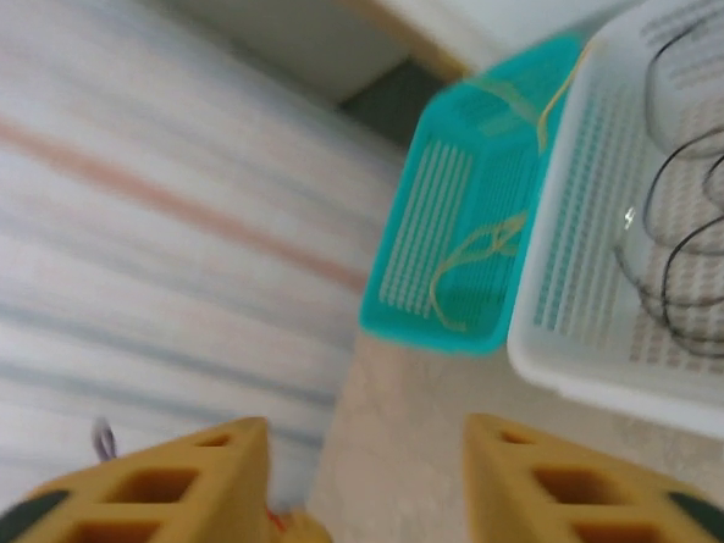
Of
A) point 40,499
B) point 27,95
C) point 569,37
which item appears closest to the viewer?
point 40,499

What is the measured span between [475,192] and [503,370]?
0.892ft

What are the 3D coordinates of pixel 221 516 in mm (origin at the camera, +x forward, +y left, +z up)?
(65, 19, -33)

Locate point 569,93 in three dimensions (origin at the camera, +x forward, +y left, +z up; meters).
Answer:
(0.455, -0.199, 0.171)

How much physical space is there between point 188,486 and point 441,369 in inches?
22.87

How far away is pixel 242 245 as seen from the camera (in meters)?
0.810

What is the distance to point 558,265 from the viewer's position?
426mm

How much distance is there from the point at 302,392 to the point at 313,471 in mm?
145

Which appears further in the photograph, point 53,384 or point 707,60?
point 53,384

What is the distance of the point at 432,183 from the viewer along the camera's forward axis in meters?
0.686

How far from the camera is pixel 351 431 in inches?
29.51

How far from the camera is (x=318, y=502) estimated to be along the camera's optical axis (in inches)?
29.88

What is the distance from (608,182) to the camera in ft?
1.477

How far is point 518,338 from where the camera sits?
0.405m

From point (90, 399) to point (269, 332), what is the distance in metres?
0.281

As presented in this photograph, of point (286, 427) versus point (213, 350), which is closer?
point (213, 350)

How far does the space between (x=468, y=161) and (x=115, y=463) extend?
691mm

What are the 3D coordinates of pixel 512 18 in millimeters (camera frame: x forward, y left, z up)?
(630, -200, 336)

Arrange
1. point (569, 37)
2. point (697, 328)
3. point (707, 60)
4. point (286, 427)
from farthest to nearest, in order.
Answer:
1. point (286, 427)
2. point (569, 37)
3. point (707, 60)
4. point (697, 328)

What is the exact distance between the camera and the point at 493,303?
585mm

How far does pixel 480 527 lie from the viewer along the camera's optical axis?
3.10 inches

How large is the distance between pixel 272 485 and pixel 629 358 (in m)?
0.630

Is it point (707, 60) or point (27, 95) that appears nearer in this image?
point (707, 60)
